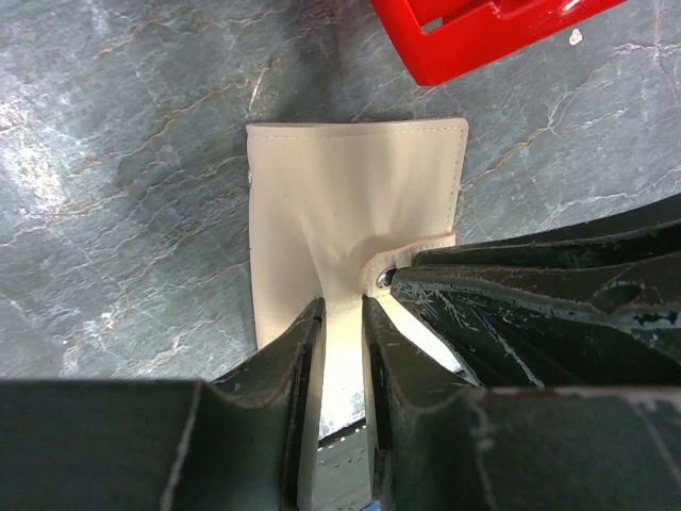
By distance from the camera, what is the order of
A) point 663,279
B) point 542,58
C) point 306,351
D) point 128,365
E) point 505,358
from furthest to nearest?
point 542,58, point 128,365, point 505,358, point 306,351, point 663,279

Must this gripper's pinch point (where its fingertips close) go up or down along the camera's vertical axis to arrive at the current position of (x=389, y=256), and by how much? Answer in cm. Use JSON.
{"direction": "up", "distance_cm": 2.0}

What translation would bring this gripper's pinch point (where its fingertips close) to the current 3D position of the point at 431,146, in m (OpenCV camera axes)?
(0.033, -0.060, 0.005)

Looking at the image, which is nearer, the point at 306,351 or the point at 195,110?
the point at 306,351

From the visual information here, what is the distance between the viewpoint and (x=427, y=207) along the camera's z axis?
0.527ft

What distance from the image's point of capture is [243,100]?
0.417ft

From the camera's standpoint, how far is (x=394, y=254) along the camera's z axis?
0.15m

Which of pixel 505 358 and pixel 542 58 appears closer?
pixel 505 358

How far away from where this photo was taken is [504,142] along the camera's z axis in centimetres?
17.7

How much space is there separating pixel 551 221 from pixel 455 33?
0.441 ft

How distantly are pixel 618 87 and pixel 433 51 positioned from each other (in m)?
0.14

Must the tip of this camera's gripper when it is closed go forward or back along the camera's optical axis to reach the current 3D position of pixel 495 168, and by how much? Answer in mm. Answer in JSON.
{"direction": "forward", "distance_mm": 31}

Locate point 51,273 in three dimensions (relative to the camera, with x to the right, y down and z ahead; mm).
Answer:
(-87, 5, 122)

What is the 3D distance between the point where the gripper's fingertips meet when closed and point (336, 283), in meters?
0.01

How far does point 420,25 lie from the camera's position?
4.20 inches

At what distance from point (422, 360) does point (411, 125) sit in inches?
3.50

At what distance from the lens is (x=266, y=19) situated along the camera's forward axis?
12.2cm

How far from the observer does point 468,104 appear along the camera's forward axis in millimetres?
163

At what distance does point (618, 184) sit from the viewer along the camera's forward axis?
22.1 centimetres

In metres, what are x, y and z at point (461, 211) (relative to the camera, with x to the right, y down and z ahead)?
(0.050, -0.020, 0.181)

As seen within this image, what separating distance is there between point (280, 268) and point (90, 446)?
0.380 feet

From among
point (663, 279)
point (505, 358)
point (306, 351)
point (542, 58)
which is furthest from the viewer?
point (542, 58)

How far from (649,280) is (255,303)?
0.12 metres

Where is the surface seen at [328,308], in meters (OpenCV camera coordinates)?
(-0.007, 0.019, 0.158)

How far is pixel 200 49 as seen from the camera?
0.12 meters

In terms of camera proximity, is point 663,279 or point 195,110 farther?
point 195,110
